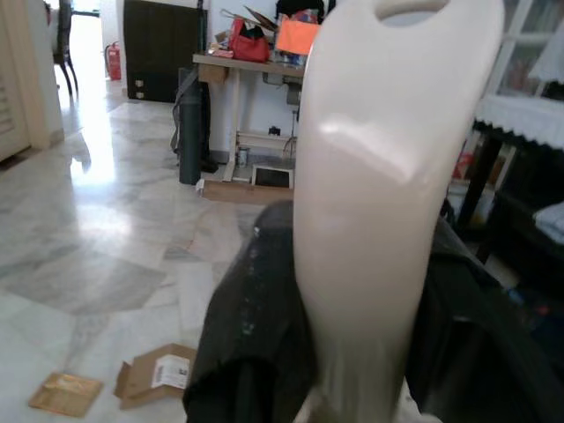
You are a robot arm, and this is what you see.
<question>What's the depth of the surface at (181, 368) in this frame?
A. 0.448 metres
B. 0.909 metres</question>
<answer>B. 0.909 metres</answer>
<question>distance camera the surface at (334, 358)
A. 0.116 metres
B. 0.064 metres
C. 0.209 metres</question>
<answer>B. 0.064 metres</answer>
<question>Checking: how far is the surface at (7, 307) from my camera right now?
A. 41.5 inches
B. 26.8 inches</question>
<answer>A. 41.5 inches</answer>
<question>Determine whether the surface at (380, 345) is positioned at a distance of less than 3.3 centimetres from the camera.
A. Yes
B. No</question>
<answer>B. No</answer>
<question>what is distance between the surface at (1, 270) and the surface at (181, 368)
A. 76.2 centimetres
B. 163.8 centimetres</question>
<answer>A. 76.2 centimetres</answer>
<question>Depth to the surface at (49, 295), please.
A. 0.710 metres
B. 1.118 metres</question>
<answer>B. 1.118 metres</answer>
